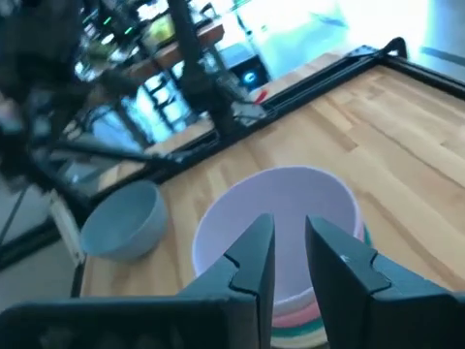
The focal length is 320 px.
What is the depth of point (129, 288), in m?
0.499
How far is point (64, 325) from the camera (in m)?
0.035
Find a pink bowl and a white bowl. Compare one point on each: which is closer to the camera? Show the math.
Pink bowl: at (294, 192), depth ~ 30.5 cm
White bowl: at (125, 226), depth ~ 57.9 cm
Comparison: 30.5 < 57.9
Answer: pink bowl
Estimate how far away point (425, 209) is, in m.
0.405
